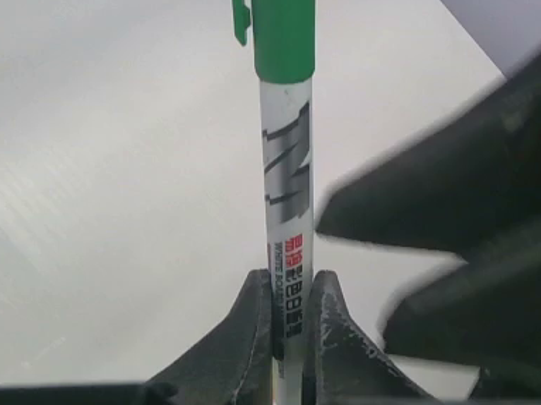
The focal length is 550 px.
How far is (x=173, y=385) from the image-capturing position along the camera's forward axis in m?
0.080

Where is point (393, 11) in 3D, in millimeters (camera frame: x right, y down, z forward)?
(125, -195, 546)

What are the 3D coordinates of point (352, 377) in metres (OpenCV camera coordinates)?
(0.012, 0.026, 0.080)

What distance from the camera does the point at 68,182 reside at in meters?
0.326

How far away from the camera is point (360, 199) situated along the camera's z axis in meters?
0.129

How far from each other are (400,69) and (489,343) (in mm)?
445

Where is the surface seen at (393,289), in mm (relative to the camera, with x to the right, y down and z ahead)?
(90, 64, 397)

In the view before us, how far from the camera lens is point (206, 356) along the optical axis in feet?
0.304

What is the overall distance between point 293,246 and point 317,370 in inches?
1.53

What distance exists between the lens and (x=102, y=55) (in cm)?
37.1

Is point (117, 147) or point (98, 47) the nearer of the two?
point (117, 147)

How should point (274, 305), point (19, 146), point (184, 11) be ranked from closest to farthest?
point (274, 305) < point (19, 146) < point (184, 11)

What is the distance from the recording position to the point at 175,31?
407 mm

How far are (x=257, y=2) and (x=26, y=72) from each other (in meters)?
0.296

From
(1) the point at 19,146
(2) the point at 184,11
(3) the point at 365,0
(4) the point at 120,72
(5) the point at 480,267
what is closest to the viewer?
(5) the point at 480,267

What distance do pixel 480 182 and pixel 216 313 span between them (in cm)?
23.0

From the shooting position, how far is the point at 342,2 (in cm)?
51.3

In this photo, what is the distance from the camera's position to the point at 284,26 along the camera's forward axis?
0.290ft

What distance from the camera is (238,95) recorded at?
1.338 feet

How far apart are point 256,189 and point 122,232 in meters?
0.096

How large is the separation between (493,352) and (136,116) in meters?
0.303

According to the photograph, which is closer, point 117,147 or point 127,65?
point 117,147

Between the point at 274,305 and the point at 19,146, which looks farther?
the point at 19,146
